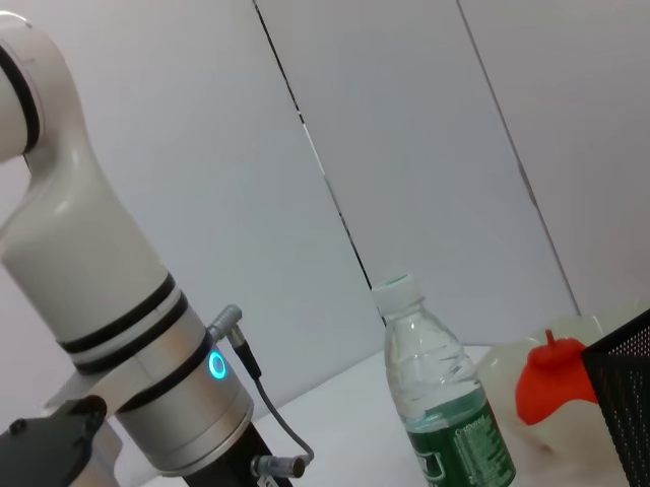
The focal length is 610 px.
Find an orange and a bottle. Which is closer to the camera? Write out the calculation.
Orange: pixel (550, 380), depth ≈ 48.3 cm
Bottle: pixel (439, 401), depth ≈ 39.6 cm
Compare the depths: 39.6 < 48.3
Closer to the camera: bottle
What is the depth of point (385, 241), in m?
0.927
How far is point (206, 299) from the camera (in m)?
0.903
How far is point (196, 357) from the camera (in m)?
0.351
